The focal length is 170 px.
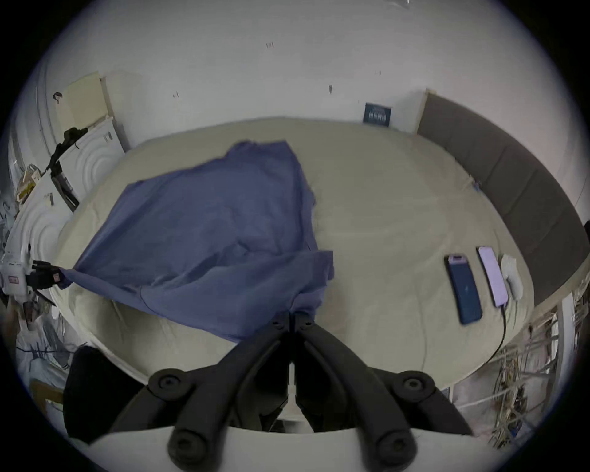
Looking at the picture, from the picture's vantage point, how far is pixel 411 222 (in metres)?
0.331

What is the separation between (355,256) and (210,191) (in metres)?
0.353

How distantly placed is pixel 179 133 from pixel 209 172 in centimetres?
86.6

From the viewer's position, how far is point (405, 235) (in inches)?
12.24

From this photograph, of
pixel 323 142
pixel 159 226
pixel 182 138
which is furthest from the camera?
pixel 182 138

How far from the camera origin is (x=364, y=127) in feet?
2.529

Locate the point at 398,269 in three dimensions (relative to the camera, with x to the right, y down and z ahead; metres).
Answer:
(0.182, 0.057, 0.269)

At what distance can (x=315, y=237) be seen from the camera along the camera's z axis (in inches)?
12.23

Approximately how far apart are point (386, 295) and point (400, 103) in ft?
3.869

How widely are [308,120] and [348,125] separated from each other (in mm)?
218

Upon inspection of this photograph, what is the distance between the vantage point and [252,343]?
0.225 feet

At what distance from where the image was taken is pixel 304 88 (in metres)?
0.768

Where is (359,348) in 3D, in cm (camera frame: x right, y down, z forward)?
(8.7, 15.3, 19.7)

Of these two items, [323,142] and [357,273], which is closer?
[357,273]

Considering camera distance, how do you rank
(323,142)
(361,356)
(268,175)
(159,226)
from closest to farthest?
(361,356) → (159,226) → (268,175) → (323,142)

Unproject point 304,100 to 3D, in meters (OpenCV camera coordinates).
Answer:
(0.058, -0.796, 0.826)

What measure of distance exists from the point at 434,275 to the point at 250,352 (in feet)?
1.123

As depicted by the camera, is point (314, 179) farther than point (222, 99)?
No

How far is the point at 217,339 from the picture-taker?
0.208 metres

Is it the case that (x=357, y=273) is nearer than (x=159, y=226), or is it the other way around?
(x=357, y=273)

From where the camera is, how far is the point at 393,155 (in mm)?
528

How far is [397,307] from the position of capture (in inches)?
9.02

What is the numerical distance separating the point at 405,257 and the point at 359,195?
0.175m
